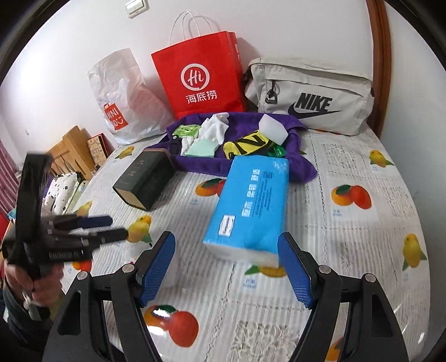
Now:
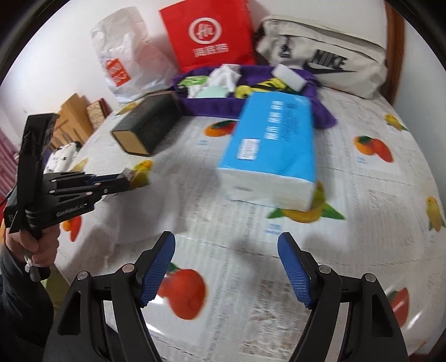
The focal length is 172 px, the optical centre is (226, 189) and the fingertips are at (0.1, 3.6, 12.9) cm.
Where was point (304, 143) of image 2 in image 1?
[273, 219]
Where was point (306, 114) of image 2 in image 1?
[280, 183]
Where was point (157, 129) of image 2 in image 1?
[154, 187]
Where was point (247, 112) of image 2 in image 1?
[229, 183]
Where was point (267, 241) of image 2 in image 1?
[244, 292]
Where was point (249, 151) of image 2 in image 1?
[228, 228]
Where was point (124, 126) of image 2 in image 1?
[124, 185]
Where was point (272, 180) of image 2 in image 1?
[245, 252]
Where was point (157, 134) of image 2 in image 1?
[154, 192]
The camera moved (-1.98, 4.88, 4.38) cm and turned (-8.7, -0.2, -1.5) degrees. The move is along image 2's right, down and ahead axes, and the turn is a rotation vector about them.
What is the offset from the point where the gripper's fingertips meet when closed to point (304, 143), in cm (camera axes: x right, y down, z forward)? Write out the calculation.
In image 1: (273, 219)
Lens distortion: too large to triangulate
Estimated depth ~ 14.8 cm
Right of the camera ~ 7.4 cm
Down from the camera ~ -4.4 cm
From the fingertips = (right, down, depth) - fingertips = (7.4, -4.4, 14.8) - (0.1, 3.6, 12.9) = (7.3, -8.0, 1.9) cm
Would the fingertips close on that exact spot? no
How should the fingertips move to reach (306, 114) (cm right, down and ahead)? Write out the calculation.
In image 1: (280, 183)
Lens distortion: too large to triangulate
Estimated depth ~ 17.3 cm
Right of the camera ~ 9.3 cm
Down from the camera ~ -8.9 cm
From the fingertips = (right, down, depth) - fingertips = (9.3, -8.9, 17.3) - (0.1, 3.6, 12.9) = (9.2, -12.5, 4.4) cm
Would the fingertips close on that exact spot? no
